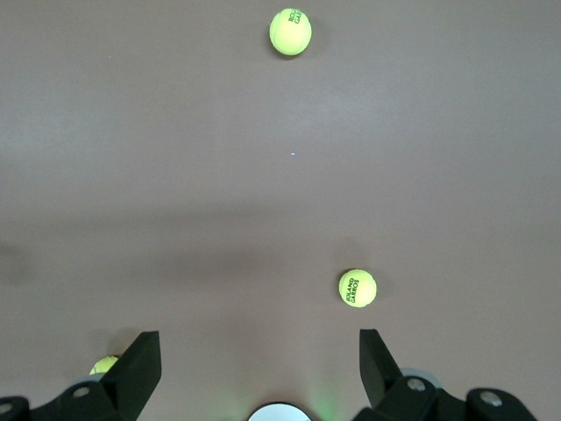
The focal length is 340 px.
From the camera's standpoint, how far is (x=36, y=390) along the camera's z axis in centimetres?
71.6

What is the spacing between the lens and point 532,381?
2.300 feet

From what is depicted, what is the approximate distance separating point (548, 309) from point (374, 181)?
1.447 ft

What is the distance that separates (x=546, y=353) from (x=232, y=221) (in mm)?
693

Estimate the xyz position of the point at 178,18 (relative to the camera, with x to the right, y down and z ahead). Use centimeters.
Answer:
(-18.0, -33.4, 58.3)

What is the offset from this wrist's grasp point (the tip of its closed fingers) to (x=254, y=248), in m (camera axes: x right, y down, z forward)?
(-0.043, 0.011, 0.491)

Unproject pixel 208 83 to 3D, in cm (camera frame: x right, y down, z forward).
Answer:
(-13.2, -22.8, 60.2)

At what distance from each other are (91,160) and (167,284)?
0.28 metres

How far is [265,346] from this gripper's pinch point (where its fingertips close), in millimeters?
572

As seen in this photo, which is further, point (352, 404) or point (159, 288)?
point (352, 404)

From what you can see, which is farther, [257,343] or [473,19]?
[257,343]

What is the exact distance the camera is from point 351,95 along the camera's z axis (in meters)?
0.60

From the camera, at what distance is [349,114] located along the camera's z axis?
60.9 centimetres

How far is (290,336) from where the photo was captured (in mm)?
688

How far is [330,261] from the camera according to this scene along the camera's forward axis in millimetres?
658

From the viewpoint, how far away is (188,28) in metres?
0.58

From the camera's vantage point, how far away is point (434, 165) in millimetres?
624

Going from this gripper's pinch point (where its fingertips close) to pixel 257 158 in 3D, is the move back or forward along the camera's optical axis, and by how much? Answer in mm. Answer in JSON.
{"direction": "forward", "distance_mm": 460}

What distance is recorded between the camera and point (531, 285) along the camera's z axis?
66.4 cm

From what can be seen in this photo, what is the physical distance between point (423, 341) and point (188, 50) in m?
0.72

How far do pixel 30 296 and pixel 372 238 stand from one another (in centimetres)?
69.1

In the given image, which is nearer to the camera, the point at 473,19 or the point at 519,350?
the point at 473,19

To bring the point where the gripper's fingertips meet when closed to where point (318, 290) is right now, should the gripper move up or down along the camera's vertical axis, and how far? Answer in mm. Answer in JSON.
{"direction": "down", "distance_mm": 96}

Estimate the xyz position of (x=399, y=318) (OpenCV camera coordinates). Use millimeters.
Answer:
(235, 215, 679)

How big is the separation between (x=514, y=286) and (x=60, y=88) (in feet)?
3.07
